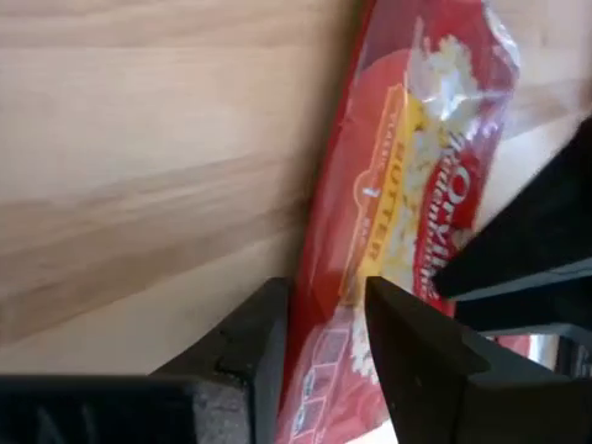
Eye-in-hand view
* **the bag at (407, 185) camera distance:** 12.0 cm
* **the surface at (77, 317) vs the surface at (281, 355) closest:** The surface at (77, 317)
* **the surface at (387, 107) distance from lens:** 10.7 cm
* **Euclidean distance the bag at (407, 185) to the surface at (387, 107):** 2.5 cm
* **extra depth of the surface at (449, 104) over the surface at (321, 380):** 2.2 cm
